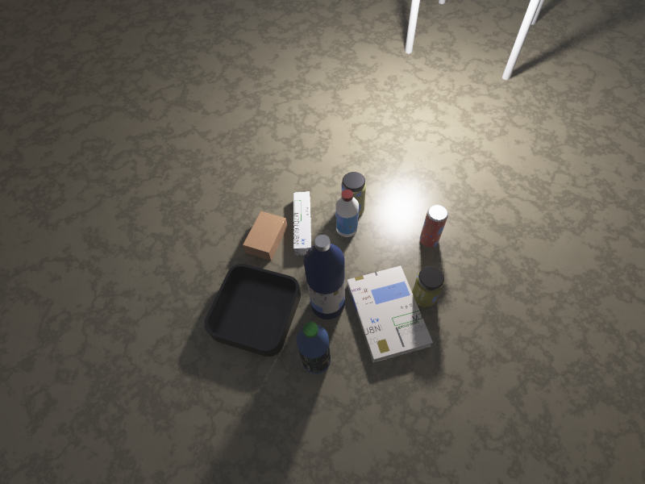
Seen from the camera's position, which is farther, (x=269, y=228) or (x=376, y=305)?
(x=269, y=228)

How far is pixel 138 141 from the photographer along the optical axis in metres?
1.434

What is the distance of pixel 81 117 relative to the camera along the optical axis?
151.2 cm

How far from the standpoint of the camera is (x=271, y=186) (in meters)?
1.302

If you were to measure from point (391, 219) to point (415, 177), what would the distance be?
17.9 cm

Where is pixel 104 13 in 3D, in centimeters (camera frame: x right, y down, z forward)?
(-98.0, -102.8, 187.2)

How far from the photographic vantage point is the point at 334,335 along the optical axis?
1042 mm

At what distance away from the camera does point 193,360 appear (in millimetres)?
1025

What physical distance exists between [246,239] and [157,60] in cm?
99.6

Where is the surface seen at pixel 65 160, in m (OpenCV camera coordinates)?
(-0.865, -0.276, 1.403)

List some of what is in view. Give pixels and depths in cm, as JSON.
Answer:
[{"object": "tray", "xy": [253, 310], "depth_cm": 108.4}, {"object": "bottle", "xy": [314, 348], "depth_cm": 85.6}, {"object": "can", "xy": [433, 226], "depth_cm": 107.1}, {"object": "book", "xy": [388, 314], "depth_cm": 103.3}]

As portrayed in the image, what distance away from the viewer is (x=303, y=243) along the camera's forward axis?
1.143 m

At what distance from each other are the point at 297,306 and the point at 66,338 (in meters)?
0.597

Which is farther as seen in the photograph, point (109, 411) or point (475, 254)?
point (475, 254)

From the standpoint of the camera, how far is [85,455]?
92.4 centimetres

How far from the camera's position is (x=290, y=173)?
132.6cm

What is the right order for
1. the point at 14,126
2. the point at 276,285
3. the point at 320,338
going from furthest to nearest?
the point at 14,126, the point at 276,285, the point at 320,338

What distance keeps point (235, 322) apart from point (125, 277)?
0.350 metres
